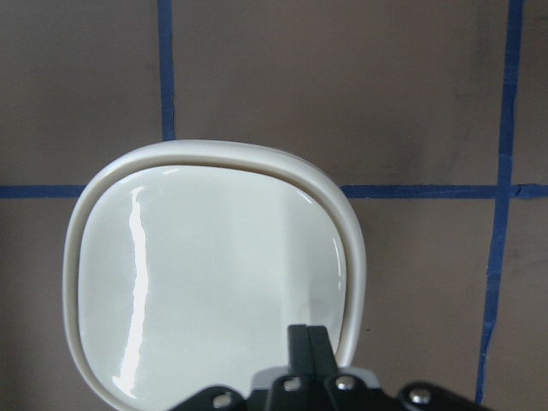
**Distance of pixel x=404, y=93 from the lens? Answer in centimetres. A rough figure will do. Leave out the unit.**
28

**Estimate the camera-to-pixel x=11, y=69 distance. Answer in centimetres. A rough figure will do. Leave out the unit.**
29

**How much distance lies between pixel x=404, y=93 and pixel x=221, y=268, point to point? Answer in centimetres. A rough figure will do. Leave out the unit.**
19

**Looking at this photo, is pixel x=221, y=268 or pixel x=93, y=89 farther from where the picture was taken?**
pixel x=93, y=89

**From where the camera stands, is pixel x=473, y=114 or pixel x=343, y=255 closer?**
pixel x=343, y=255

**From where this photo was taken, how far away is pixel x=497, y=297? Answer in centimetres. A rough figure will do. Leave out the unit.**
30

